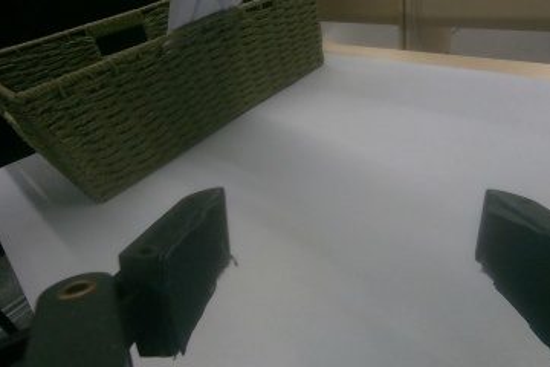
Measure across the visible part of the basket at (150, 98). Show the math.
Physical span ≈ 38.2 cm
Edge pixels: (19, 134), (321, 43)
Span in the image = √((321 − 19)² + (134 − 43)²) = 315 px
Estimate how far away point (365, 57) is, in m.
0.529
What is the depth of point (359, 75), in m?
0.475
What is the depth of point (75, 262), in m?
0.276
